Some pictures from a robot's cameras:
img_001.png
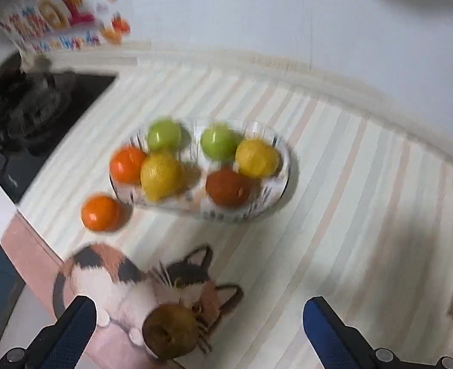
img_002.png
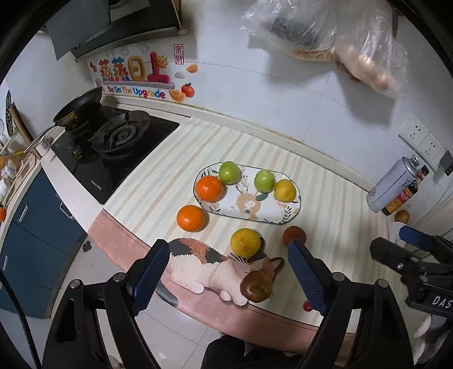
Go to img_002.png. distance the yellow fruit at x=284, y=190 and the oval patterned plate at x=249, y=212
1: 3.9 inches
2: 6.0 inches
1: 3.9 inches
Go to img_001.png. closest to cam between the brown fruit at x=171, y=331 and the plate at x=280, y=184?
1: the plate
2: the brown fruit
2: the brown fruit
